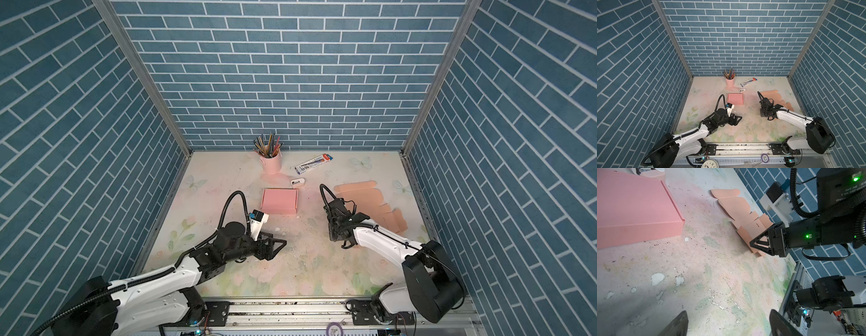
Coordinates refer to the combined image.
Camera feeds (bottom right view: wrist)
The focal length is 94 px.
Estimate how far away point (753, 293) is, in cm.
27.8
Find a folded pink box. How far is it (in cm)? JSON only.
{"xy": [633, 208], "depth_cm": 15.0}
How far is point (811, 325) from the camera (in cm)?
38.4
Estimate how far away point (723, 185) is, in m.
0.442
